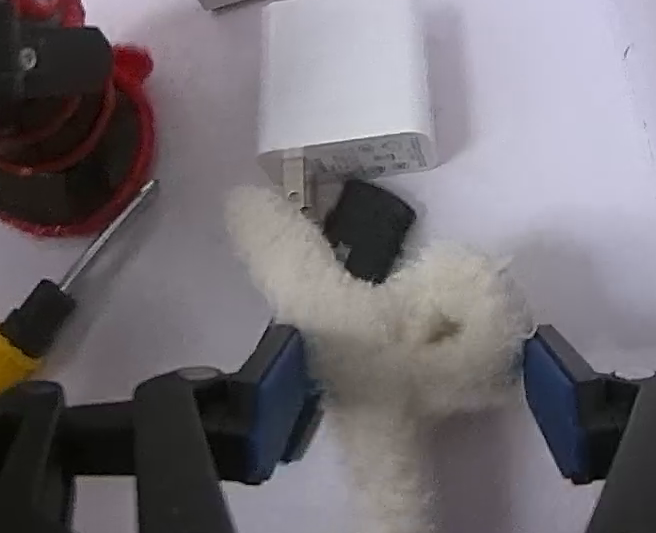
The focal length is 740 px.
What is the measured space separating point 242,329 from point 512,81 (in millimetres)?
113

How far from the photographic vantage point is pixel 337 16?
0.685 feet

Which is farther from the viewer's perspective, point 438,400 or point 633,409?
point 438,400

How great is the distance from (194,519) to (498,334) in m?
0.079

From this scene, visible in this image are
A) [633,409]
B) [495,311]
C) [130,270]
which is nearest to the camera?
[633,409]

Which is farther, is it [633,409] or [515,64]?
[515,64]

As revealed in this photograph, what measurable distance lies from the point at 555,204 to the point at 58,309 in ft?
0.504

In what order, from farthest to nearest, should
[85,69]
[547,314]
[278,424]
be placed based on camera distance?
[547,314]
[85,69]
[278,424]

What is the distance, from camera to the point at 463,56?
8.87 inches

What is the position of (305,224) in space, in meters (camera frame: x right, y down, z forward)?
(-0.005, -0.009, 0.162)

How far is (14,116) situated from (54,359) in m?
0.089

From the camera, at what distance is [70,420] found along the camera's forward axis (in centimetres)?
9.2

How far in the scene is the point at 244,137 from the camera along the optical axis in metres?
0.234

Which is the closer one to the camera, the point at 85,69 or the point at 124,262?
the point at 85,69

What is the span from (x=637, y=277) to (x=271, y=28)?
0.131 metres

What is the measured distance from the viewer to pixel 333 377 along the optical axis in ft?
0.455

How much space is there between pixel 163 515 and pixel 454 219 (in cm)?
15.9

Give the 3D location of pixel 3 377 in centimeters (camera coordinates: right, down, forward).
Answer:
(-10.0, 3.7, 21.0)

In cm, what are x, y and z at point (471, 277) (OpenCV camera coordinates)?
(2.7, 0.2, 13.8)

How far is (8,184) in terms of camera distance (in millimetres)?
215

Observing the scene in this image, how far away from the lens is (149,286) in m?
0.229

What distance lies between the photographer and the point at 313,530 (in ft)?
0.651

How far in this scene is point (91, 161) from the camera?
211mm
